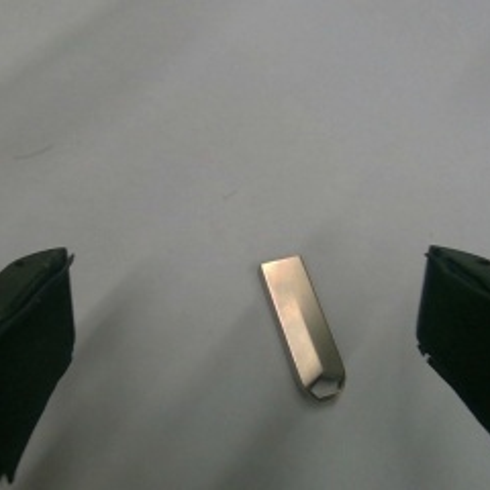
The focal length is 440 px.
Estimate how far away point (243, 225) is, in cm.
13.2
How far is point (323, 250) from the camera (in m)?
0.13
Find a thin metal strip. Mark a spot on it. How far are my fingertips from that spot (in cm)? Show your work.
Where the fingertips would meet: at (238, 274), depth ≈ 11.4 cm
Thin metal strip: at (309, 341), depth ≈ 11.6 cm
Forward = object depth - fingertip depth = 11.6 - 11.4 = 0.2 cm
Right of the fingertips ≈ 1.9 cm
Down from the fingertips ≈ 1.8 cm
Straight-line distance = √(forward² + right² + down²) = √(0.2² + 1.9² + 1.8²) = 2.6 cm
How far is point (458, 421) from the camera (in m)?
0.11
